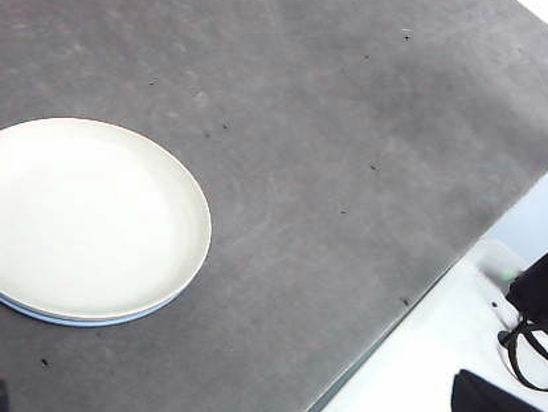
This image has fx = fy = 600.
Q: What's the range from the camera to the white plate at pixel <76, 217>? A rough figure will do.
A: Approximately 49 cm.
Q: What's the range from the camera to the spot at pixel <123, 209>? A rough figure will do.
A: Approximately 51 cm.
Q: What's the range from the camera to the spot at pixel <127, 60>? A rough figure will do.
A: Approximately 63 cm.
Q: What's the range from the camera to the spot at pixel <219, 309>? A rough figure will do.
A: Approximately 49 cm.
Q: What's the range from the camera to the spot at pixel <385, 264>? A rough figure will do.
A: Approximately 58 cm.
